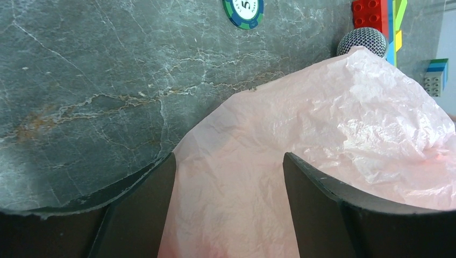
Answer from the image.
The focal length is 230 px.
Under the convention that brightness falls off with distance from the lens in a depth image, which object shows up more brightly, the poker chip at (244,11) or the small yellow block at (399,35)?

the poker chip

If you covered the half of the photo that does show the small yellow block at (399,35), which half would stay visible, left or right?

left

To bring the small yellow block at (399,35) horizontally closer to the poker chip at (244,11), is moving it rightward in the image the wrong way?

yes

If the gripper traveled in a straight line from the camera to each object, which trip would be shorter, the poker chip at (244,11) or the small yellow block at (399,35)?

the poker chip

